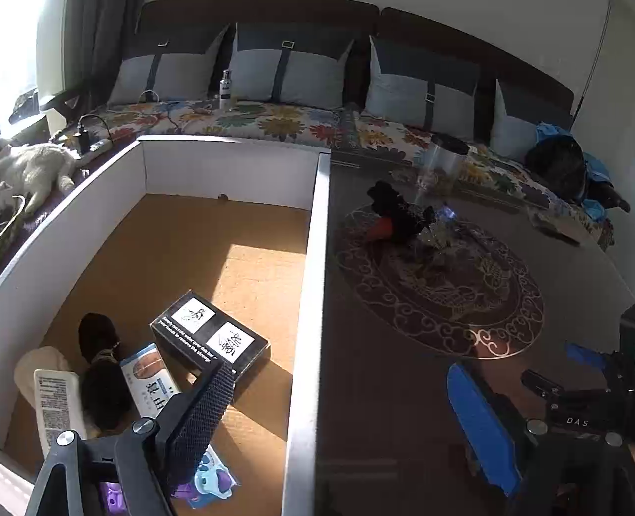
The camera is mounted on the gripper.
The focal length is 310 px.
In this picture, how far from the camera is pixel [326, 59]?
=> The camera is 1.130 m from pixel [326, 59].
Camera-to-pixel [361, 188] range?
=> That's 0.560 m.
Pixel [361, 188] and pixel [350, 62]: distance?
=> approx 1.036 m
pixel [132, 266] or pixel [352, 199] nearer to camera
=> Looks like pixel [132, 266].
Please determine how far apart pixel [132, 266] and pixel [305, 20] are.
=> They're about 1.422 m apart.
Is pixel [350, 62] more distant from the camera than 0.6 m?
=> yes
